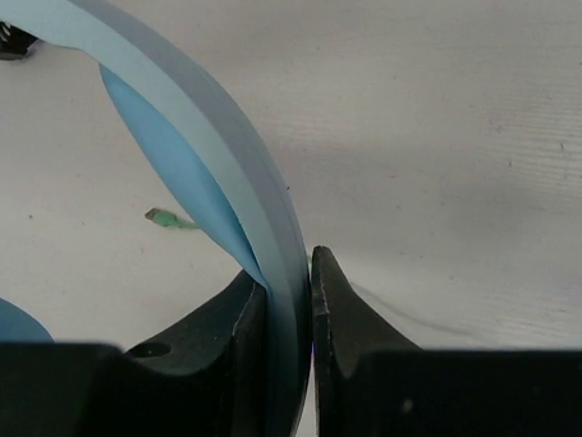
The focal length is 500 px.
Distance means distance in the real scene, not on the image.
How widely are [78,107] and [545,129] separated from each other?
1.515 feet

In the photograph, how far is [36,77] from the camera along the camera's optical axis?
0.587 meters

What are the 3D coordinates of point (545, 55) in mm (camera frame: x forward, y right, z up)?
(281, 149, 96)

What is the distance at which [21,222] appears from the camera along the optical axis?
61.8 centimetres

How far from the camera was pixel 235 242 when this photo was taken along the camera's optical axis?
10.7 cm

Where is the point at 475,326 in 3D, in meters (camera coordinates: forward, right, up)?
(0.313, 0.117, -0.068)

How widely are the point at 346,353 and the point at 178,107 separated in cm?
5.7

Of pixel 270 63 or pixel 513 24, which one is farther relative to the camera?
pixel 270 63

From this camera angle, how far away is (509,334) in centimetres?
30.1

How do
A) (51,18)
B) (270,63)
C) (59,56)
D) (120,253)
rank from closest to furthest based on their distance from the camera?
1. (51,18)
2. (270,63)
3. (120,253)
4. (59,56)

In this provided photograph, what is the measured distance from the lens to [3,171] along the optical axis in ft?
2.093

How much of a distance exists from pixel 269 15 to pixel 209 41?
0.216 feet

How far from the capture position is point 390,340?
8.3cm

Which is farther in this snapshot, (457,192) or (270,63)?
(270,63)

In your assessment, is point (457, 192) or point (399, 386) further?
point (457, 192)

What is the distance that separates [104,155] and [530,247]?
0.413 m

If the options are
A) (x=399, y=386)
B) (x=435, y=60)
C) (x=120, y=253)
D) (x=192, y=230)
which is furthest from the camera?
(x=120, y=253)

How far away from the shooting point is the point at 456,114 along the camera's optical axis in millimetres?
313

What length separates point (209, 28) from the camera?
0.431 m

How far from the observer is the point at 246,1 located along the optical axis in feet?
1.334

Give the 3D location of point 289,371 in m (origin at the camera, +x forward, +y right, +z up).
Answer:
(0.114, 0.000, -0.034)

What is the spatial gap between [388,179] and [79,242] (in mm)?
363

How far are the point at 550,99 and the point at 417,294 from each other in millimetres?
148
